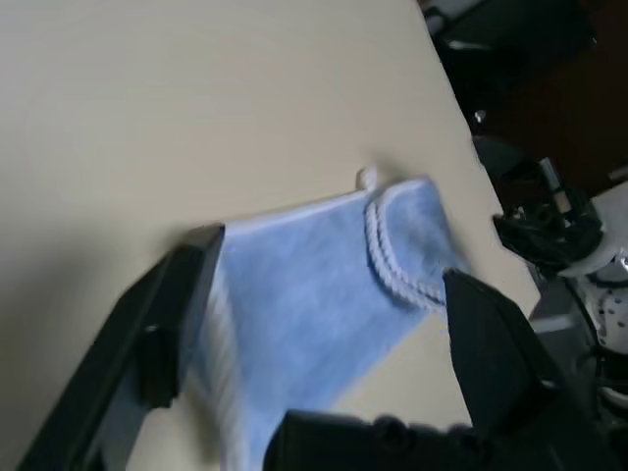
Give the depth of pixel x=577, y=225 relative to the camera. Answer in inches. 12.5 in.
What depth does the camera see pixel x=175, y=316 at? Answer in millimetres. 86 mm.
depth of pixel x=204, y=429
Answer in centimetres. 18.0 cm.
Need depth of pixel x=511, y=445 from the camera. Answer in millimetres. 63 mm.
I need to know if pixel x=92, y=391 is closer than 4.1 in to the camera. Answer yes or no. Yes.
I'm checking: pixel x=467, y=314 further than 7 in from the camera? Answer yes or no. No.
